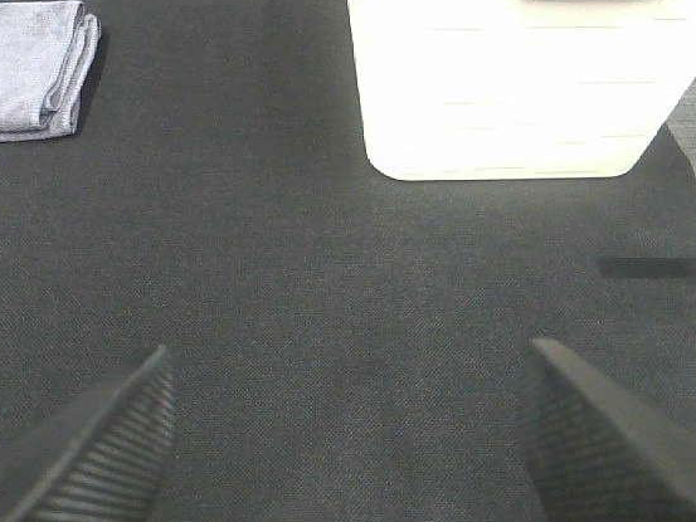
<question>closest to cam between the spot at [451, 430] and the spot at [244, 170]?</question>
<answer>the spot at [451, 430]</answer>
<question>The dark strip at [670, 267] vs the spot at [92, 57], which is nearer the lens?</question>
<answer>the dark strip at [670, 267]</answer>
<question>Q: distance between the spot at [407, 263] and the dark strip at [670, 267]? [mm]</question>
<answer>183 millimeters</answer>
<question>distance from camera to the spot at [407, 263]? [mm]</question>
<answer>439 millimeters</answer>
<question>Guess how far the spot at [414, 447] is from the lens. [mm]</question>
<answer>364 millimeters</answer>
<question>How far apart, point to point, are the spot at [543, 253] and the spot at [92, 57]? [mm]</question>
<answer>408 millimeters</answer>
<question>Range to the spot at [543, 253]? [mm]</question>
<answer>449 millimeters</answer>
